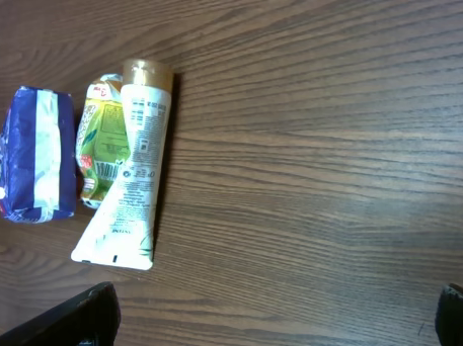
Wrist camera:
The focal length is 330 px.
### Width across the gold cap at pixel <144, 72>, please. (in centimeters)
2.4 centimeters

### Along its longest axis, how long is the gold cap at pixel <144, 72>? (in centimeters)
4.5 centimeters

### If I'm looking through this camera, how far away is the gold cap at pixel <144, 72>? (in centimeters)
30.9 centimeters

